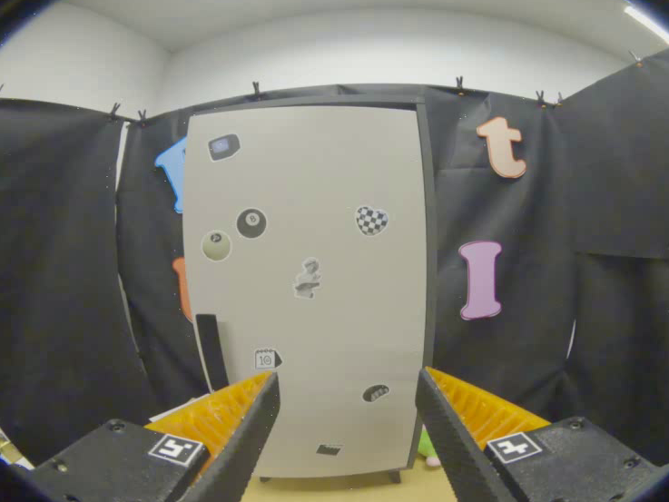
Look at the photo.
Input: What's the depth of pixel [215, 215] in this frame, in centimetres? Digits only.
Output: 36.4
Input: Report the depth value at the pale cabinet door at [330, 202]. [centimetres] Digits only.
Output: 38.4
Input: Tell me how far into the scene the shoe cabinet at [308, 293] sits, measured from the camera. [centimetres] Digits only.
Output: 38.5
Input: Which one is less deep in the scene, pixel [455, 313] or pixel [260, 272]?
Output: pixel [260, 272]
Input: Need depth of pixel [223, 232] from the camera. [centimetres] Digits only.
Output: 36.7
